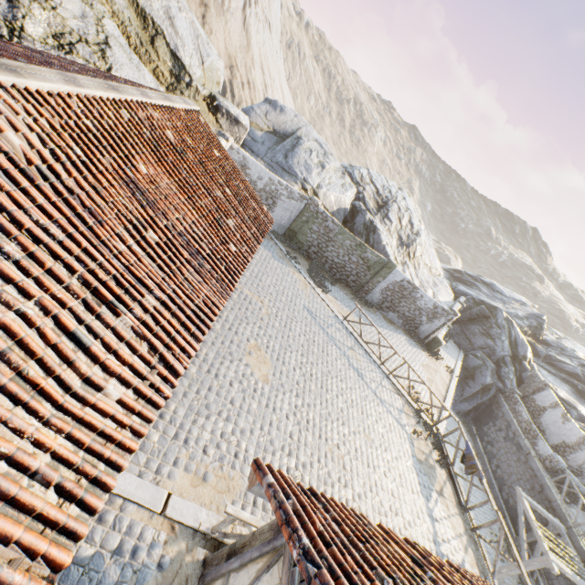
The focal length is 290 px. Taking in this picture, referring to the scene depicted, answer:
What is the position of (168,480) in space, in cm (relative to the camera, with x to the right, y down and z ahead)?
(-246, 373, 580)

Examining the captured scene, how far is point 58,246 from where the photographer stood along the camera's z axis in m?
3.42

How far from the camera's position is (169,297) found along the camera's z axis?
4.50m

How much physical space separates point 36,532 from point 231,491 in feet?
16.0

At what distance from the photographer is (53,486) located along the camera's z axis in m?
2.42

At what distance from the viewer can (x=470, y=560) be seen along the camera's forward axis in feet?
30.5

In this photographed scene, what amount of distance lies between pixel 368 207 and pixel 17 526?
2491 centimetres

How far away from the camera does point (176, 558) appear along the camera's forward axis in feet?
16.6

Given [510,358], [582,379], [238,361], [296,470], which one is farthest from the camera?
[582,379]

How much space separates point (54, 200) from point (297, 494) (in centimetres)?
460

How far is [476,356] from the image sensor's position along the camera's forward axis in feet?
83.8

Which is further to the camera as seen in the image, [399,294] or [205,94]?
[399,294]

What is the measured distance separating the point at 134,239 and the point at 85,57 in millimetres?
9554

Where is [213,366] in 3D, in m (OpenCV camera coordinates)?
(-2.27, 2.14, 8.41)

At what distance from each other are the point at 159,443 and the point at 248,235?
536 centimetres

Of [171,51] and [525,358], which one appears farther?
[525,358]

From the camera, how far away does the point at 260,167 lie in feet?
52.8

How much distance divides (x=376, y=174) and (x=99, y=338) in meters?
29.7

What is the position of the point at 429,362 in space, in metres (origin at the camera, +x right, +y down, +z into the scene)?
(9.10, 4.66, 19.48)

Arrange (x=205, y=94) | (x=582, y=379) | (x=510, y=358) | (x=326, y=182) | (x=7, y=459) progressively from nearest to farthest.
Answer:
(x=7, y=459)
(x=205, y=94)
(x=326, y=182)
(x=510, y=358)
(x=582, y=379)

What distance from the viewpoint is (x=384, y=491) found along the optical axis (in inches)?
358

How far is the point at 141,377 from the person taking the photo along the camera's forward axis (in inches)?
140

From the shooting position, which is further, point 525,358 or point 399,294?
point 525,358
